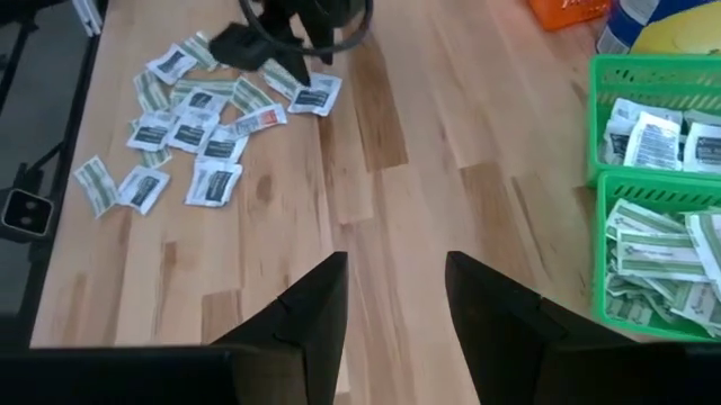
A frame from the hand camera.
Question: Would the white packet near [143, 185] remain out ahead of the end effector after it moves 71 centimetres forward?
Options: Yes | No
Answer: No

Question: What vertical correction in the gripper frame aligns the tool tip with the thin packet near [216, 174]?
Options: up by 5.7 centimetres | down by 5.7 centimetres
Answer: down by 5.7 centimetres

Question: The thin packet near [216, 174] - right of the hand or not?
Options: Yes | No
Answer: No

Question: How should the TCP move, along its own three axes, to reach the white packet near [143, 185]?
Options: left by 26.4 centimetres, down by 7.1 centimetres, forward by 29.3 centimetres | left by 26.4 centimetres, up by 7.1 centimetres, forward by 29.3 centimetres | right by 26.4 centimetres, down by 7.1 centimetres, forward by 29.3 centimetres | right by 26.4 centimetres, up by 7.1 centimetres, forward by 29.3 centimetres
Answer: left by 26.4 centimetres, down by 7.1 centimetres, forward by 29.3 centimetres

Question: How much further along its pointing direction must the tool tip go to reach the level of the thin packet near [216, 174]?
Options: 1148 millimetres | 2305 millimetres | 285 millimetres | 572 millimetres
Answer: 285 millimetres

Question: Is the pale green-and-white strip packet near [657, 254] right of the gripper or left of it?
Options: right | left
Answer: right

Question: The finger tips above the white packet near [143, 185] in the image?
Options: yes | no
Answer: no

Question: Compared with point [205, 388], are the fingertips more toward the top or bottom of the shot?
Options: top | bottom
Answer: top

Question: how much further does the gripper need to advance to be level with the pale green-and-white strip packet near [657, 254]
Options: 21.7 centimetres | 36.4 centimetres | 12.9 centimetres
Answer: 12.9 centimetres

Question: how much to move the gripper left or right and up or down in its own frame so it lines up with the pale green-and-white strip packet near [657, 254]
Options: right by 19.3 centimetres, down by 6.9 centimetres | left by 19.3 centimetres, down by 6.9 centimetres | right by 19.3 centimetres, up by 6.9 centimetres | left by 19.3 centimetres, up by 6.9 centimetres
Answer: right by 19.3 centimetres, down by 6.9 centimetres

